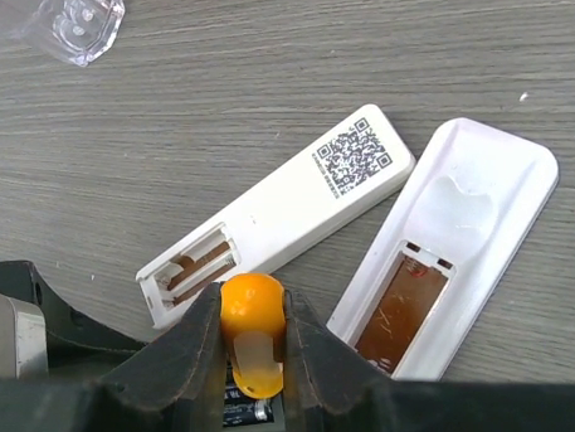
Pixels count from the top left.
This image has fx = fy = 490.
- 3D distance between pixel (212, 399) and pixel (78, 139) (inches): 11.2
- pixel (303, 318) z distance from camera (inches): 4.5
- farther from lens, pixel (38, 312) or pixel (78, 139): pixel (78, 139)
